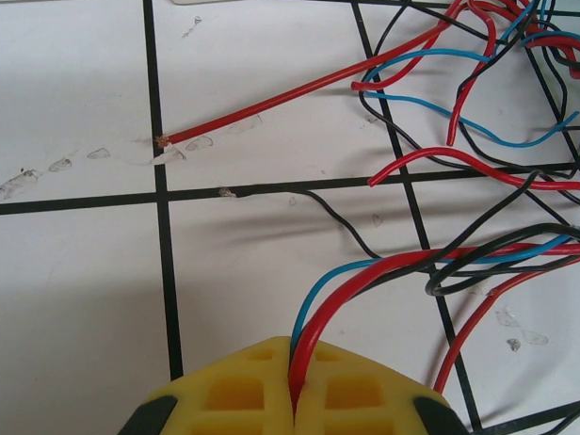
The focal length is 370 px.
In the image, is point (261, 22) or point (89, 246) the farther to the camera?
point (261, 22)

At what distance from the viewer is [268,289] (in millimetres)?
131

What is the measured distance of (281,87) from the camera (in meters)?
0.161

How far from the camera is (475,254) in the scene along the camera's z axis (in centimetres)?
9.0

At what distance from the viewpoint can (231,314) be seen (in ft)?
0.410

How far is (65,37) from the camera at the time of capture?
146 millimetres

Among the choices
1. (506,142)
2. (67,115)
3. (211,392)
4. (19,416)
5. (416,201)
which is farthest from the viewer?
(506,142)

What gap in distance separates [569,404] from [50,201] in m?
0.204

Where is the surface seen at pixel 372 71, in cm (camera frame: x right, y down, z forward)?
(3.9, -6.9, 17.5)

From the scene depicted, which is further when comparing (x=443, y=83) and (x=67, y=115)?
(x=443, y=83)

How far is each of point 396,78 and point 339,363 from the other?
5.66 inches

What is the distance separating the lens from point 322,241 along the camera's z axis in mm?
141

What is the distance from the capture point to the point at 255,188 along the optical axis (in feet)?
0.467

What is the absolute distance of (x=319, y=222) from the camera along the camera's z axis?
14.4cm

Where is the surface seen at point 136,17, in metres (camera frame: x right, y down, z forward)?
(-0.065, -0.085, 0.156)

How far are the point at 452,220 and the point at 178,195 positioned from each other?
0.368ft

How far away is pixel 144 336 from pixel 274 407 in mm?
70

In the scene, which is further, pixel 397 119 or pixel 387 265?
pixel 397 119

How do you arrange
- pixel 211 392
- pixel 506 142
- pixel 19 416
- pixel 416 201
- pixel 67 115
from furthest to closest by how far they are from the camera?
pixel 506 142
pixel 416 201
pixel 67 115
pixel 19 416
pixel 211 392

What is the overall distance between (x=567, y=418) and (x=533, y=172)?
0.330 feet

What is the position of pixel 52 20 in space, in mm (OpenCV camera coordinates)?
(-95, -79, 147)

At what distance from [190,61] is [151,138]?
4.0 centimetres

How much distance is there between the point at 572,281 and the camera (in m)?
0.162
